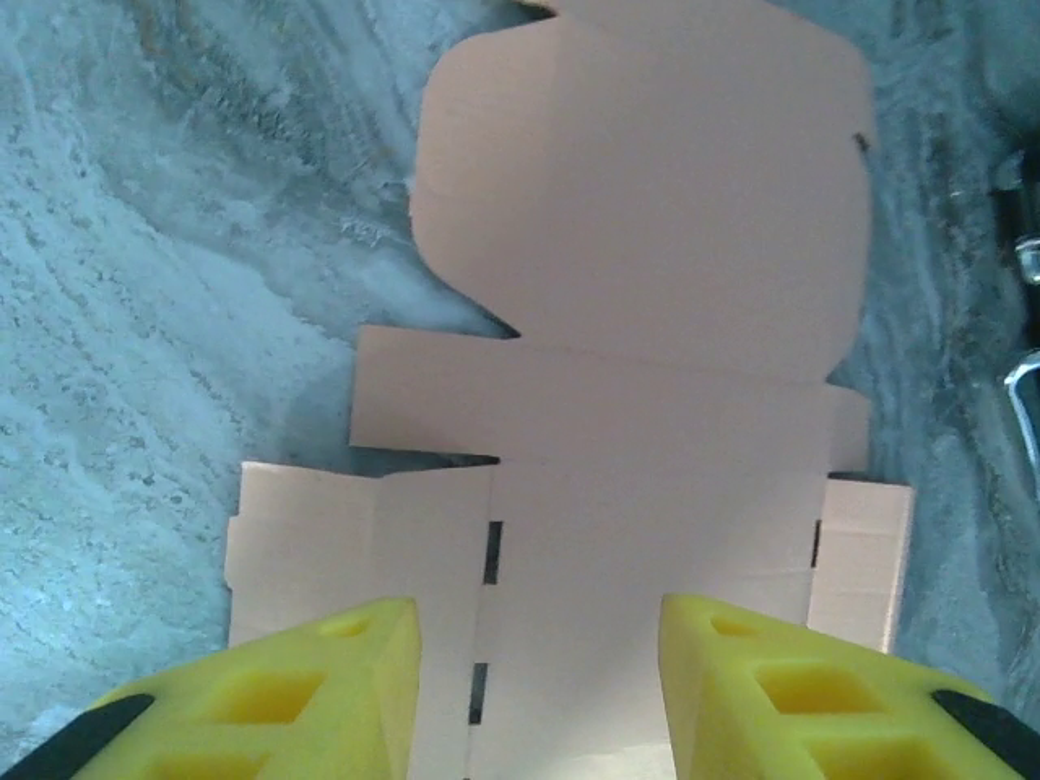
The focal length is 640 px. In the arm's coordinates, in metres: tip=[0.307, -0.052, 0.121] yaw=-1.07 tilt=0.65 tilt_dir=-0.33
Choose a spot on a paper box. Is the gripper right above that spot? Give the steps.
Paper box: at (650, 408)
Where the gripper would land: (358, 502)
Gap right in the image ~ 0.107 m
Gap up in the image ~ 0.025 m
Image right, in the arm's axes = (cos(yaw), sin(yaw)) = (cos(-1.07), sin(-1.07)) = (0.480, -0.877)
Image up, in the arm's axes = (-sin(yaw), cos(yaw)) = (0.877, 0.480)
Move = gap right * image right + gap up * image up = 0.107 * (0.480, -0.877) + 0.025 * (0.877, 0.480) = (0.073, -0.082) m
Goal = tip + move = (0.307, -0.052) + (0.073, -0.082) = (0.380, -0.134) m
Length of the move = sqrt(0.073**2 + (-0.082)**2) = 0.110 m
Lined up (within 0.02 m)? 0.110 >= 0.02, so no
